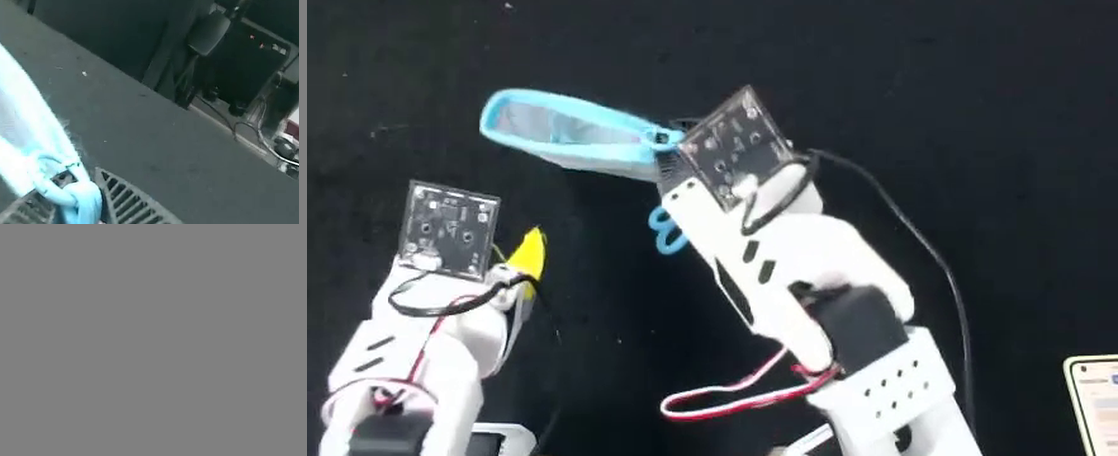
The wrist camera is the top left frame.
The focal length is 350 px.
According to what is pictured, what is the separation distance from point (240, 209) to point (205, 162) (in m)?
0.065

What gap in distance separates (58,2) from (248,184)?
0.538 meters

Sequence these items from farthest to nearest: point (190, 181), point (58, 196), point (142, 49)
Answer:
1. point (142, 49)
2. point (190, 181)
3. point (58, 196)

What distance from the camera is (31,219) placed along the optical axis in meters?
0.096

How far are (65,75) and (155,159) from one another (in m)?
0.162

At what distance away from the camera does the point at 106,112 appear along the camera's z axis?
431 mm

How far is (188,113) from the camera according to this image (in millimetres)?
484

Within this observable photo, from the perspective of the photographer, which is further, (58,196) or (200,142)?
(200,142)

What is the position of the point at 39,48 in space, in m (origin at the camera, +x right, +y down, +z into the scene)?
(-0.152, -0.089, 0.472)

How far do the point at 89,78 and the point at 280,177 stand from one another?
273 millimetres

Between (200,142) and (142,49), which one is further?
(142,49)

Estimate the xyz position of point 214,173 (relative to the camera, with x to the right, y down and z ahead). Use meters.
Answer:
(0.076, 0.073, 0.425)

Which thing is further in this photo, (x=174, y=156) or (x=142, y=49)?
(x=142, y=49)

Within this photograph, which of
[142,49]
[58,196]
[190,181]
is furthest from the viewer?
[142,49]

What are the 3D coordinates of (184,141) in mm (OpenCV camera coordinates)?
(43, 37, 444)

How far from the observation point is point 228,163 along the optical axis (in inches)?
17.48

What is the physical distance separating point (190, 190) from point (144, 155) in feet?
0.209

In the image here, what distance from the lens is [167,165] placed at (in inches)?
16.09

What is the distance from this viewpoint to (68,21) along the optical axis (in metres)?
0.749

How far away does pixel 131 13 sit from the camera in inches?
27.25

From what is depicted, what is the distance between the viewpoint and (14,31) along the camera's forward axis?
18.81 inches

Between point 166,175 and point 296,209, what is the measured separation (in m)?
0.162

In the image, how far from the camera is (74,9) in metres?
0.730
